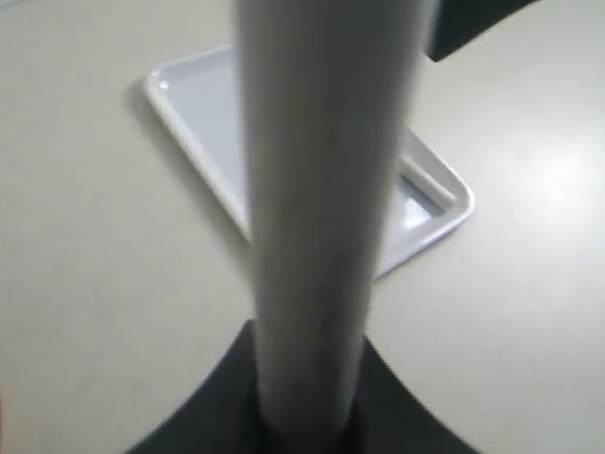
Measured from the camera, the spot at pixel (534, 360) is 16 inches away.
The distance from the camera to the spot at pixel (25, 430) is 12 inches.
Between the spot at pixel (534, 72) and the spot at pixel (440, 311), the one more in the foreground is the spot at pixel (440, 311).
